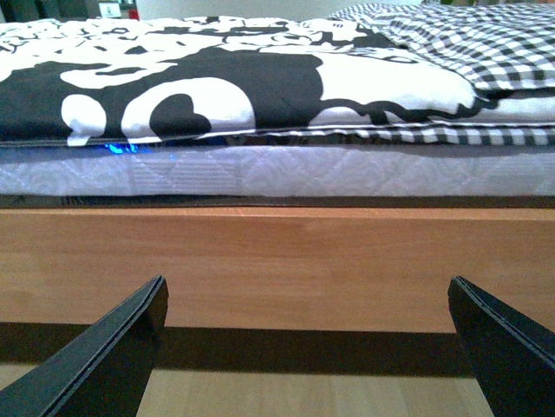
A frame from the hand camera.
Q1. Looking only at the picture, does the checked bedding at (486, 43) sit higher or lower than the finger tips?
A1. higher

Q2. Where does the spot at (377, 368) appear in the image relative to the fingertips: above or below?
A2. below

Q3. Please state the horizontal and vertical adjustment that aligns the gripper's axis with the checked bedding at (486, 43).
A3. right: 23.0 centimetres, up: 4.1 centimetres

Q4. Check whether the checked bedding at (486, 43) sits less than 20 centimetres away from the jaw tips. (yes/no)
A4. no

